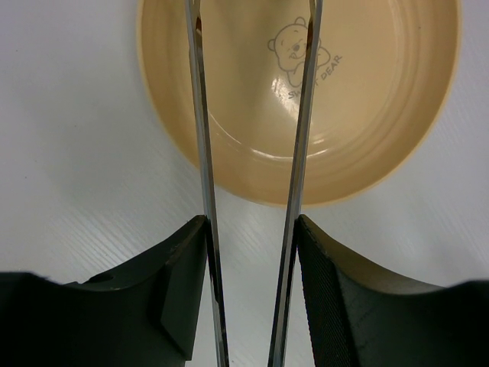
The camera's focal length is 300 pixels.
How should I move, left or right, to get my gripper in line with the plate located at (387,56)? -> right
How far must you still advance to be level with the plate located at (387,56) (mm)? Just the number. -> 119
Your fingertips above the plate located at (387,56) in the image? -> no
